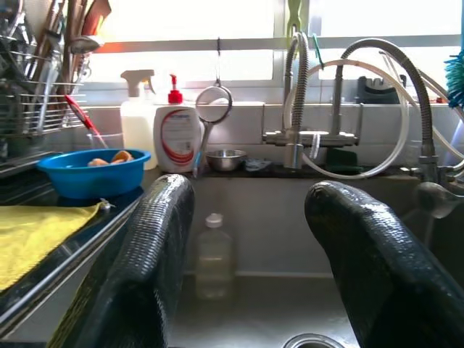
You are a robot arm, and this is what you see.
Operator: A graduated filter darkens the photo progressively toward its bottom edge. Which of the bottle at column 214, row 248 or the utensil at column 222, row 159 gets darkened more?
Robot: The bottle.
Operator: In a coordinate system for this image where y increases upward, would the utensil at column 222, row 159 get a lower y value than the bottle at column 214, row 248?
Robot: No.
